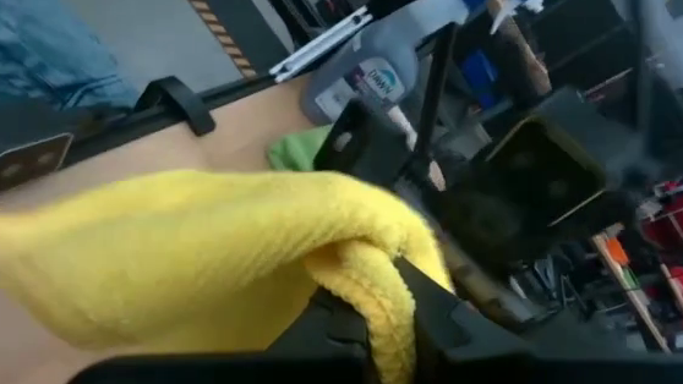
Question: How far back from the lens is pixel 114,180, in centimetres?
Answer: approximately 27.3 centimetres

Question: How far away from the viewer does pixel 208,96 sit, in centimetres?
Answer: approximately 38.1 centimetres

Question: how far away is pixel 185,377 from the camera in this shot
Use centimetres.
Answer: approximately 3.4 centimetres

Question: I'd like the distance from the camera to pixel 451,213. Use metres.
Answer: approximately 0.204 metres

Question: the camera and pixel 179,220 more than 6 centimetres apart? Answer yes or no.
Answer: yes

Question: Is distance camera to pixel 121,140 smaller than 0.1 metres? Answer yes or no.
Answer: no

